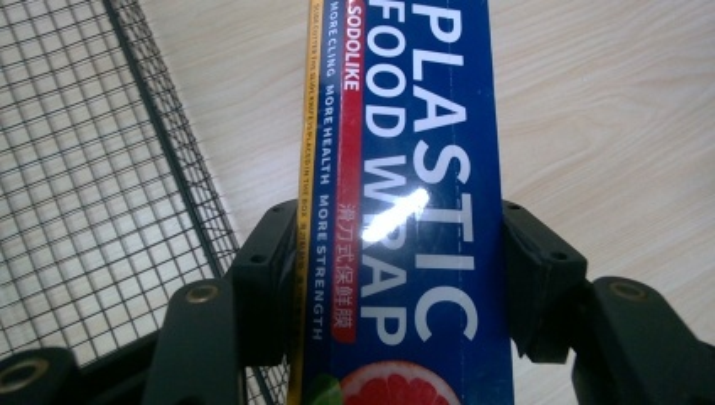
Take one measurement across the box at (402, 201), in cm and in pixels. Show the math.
Actual span ≈ 4.9 cm
Edge pixels: (299, 201), (499, 201)
Apparent span = 499 - 299 = 200 px
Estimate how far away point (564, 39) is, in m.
0.281
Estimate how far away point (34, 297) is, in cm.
22.6
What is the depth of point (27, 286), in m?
0.226
